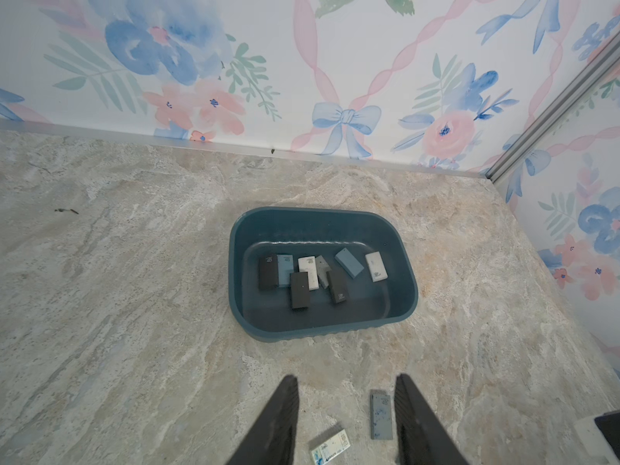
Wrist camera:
Distance from the fingertips to the light blue rectangular eraser seen at (344,257): 323 millimeters.
For the fingers to line up with the dark eraser seen at (297,278), the hand should shift 69 millimeters to the left.
Projected onto the approach axis, the distance from the fingertips to the dark eraser seen at (297,278) comes to 232 millimeters.
